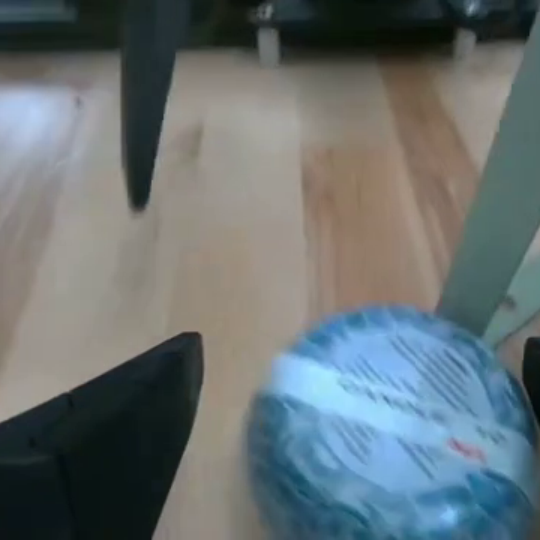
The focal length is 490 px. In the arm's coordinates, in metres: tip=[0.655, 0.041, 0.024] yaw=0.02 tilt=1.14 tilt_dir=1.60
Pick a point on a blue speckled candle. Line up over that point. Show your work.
Blue speckled candle: at (393, 423)
Going straight down, the gripper lands at: (368, 354)
Offset right in the image ≈ 0.003 m
Offset up in the image ≈ -0.022 m
Image right, in the arm's axes = (cos(yaw), sin(yaw)) = (cos(0.02), sin(0.02)) = (1.000, 0.020)
Image up, in the arm's axes = (-sin(yaw), cos(yaw)) = (-0.020, 1.000)
Move = offset right · image right + offset up · image up = 0.003 · (1.000, 0.020) + (-0.022) · (-0.020, 1.000) = (0.003, -0.022) m
New position = tip + move = (0.655, 0.041) + (0.003, -0.022) = (0.658, 0.019) m
Distance to move = √(0.003² + (-0.022)²) = 0.022 m
Lined up to begin with (within 0.02 m)? 0.022 ≥ 0.02, so no
